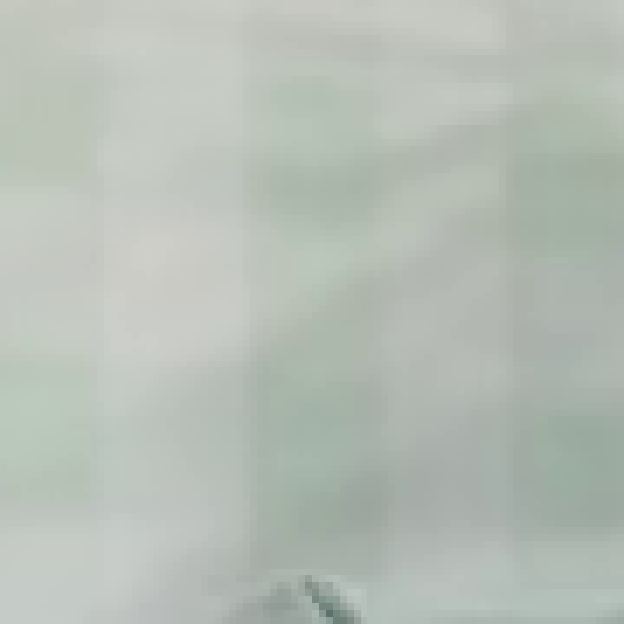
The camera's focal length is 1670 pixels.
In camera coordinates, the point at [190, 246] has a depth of 43.6 cm.
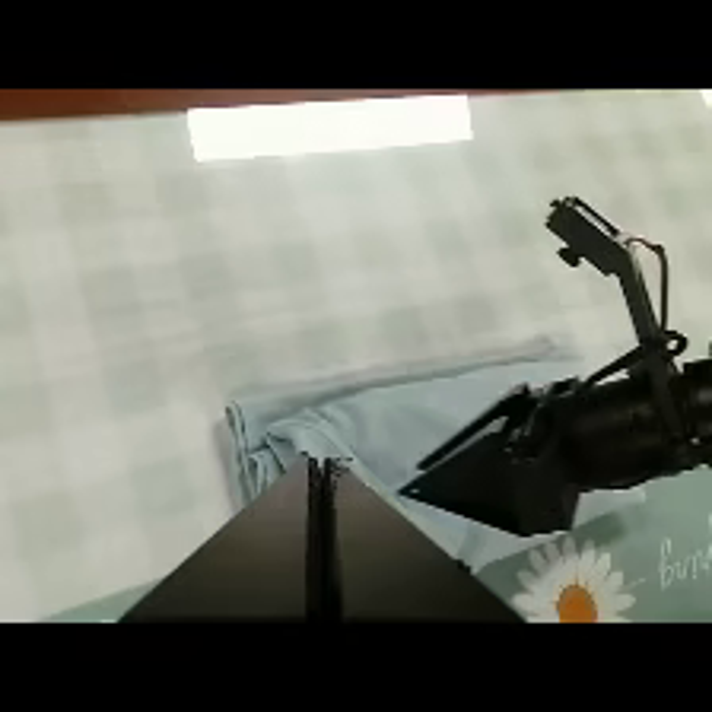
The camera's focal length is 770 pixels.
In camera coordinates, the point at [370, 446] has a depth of 60.1 cm.
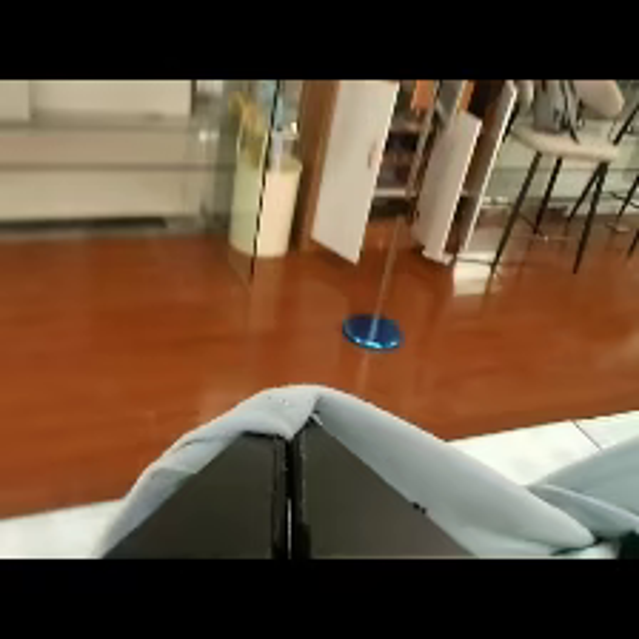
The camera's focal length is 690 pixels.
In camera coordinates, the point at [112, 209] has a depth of 269.0 cm.
